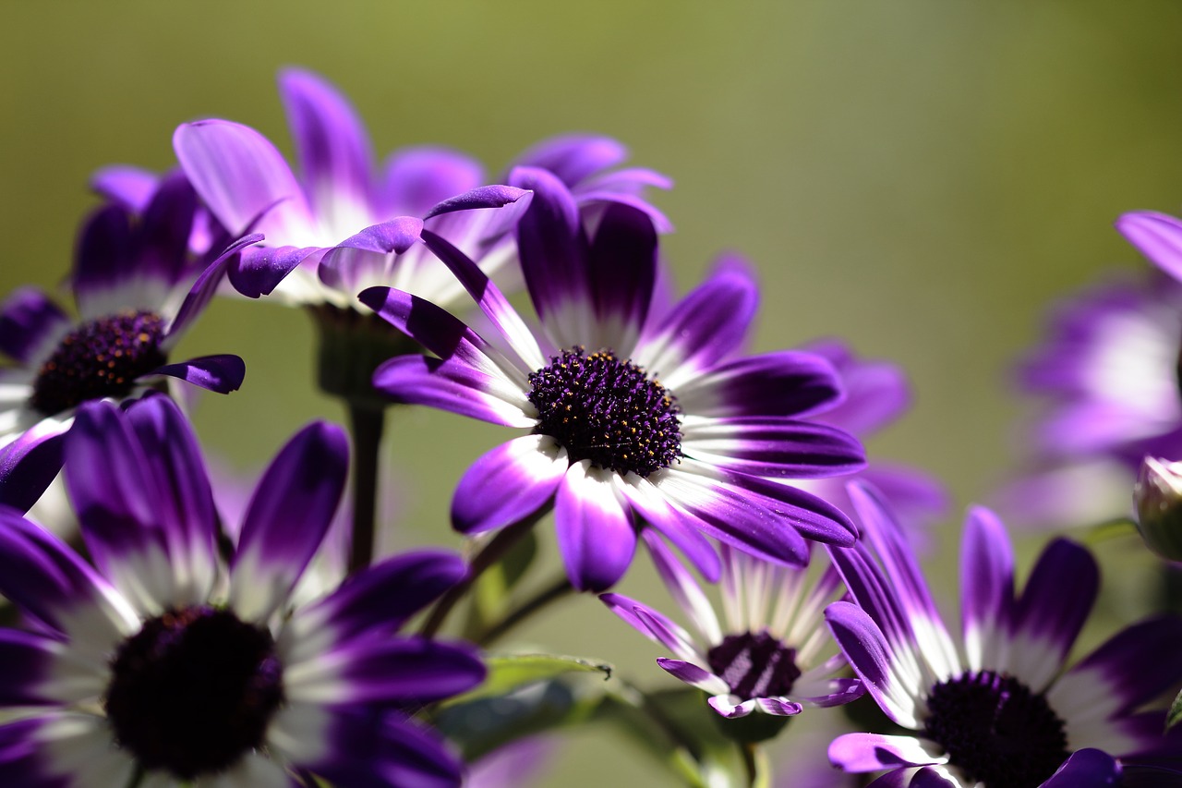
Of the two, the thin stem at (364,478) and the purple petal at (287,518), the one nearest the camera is the purple petal.
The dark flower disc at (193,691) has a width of 14 mm.
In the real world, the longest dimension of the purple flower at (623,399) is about 46 mm.
